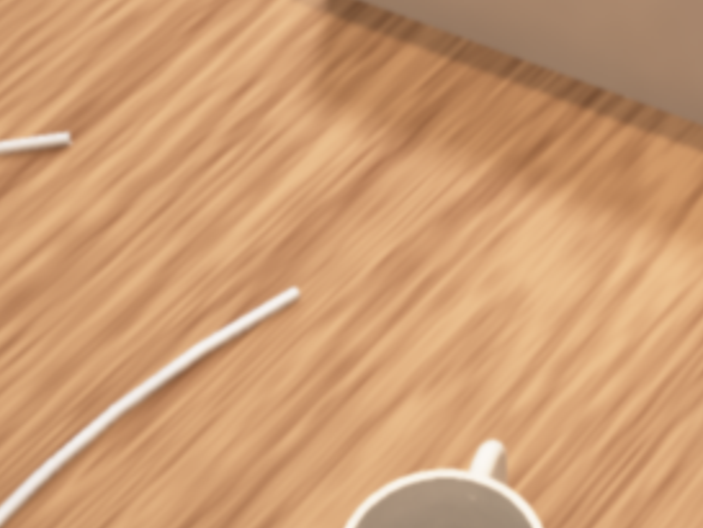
the depth at the spot at (x=263, y=482)? Roughly is fine.
=> 87 cm
Tell me the distance from the viewpoint to the spot at (x=235, y=130). Roughly is fine.
=> 101 cm
Estimate how far from the lens the spot at (x=258, y=119) is. Roughly is fine.
=> 102 cm
please estimate depth for the spot at (x=171, y=374)
Roughly is fine.
=> 91 cm
How far is the spot at (x=500, y=341) from me, looking through this camera? Roughly is fine.
=> 91 cm
